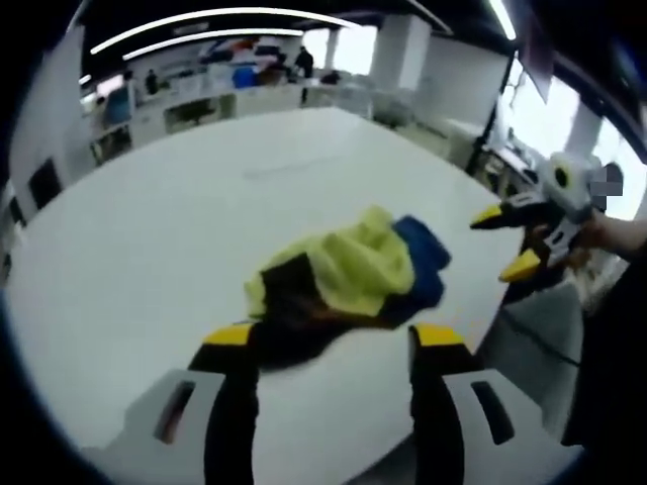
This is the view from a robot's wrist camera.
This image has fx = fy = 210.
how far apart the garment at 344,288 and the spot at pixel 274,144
55cm.

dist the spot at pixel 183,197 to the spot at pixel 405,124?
350cm.

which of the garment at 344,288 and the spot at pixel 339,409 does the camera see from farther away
The garment at 344,288.

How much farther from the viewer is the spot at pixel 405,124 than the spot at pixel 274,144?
239cm.

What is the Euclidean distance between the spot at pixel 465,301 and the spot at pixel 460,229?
20cm.

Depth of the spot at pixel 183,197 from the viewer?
40cm.

